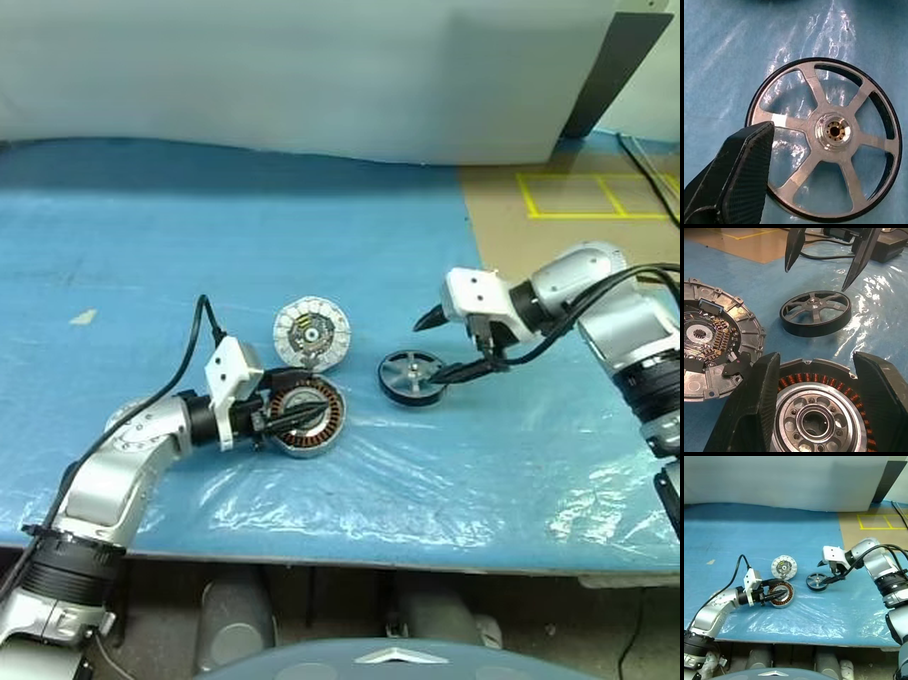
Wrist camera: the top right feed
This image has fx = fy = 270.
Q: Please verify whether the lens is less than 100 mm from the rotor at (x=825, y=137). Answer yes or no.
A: No
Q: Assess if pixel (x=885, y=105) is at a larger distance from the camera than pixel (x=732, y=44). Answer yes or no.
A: No
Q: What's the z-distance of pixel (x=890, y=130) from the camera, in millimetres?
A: Approx. 137 mm
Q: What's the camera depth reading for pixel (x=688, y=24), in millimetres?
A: Approx. 171 mm
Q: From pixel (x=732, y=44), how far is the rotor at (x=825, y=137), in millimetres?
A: Approx. 85 mm
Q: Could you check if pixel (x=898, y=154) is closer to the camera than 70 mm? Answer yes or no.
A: No
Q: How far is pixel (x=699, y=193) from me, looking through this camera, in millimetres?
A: Approx. 65 mm
